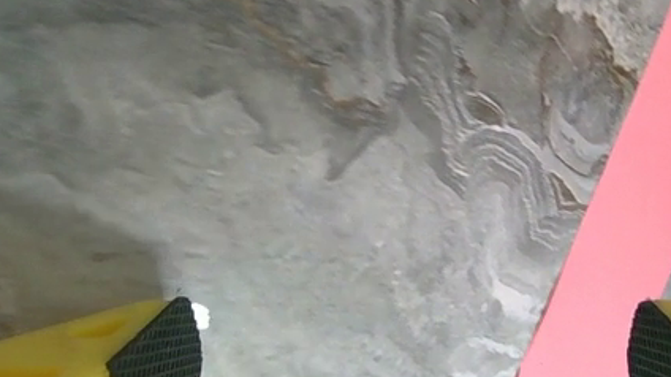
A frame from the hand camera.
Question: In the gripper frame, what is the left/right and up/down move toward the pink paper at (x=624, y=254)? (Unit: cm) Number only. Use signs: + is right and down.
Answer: (7.6, 7.3)

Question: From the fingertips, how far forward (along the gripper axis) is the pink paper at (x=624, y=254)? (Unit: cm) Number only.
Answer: 10.8

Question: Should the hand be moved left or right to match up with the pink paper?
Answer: right

